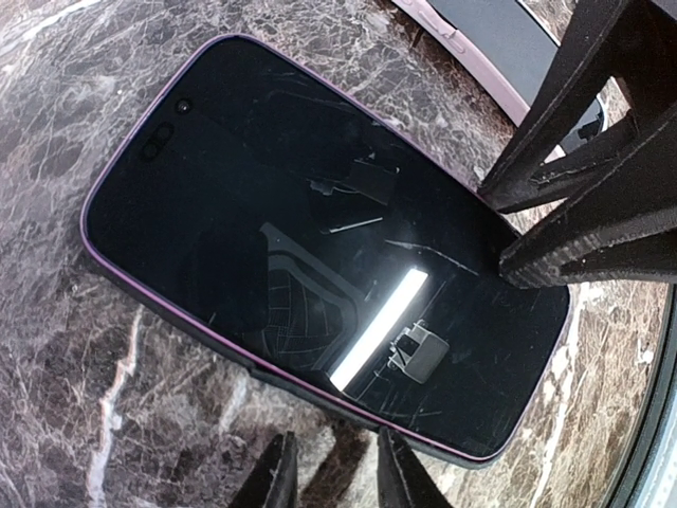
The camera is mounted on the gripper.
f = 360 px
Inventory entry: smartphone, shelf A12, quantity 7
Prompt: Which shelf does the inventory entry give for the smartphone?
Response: The entry gives shelf A12 for the smartphone.

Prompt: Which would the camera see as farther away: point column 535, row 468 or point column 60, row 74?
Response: point column 535, row 468

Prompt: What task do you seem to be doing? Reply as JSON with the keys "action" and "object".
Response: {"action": "grasping or handling", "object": "smartphone"}

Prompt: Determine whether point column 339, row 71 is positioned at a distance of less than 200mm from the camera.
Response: yes

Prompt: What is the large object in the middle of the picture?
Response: It is a smartphone lying with its dark screen facing up.

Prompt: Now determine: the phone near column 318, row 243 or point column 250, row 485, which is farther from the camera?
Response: phone near column 318, row 243

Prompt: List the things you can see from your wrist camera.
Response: Smartphone, pink-edged grey object, marbled tabletop, black gripper fingers

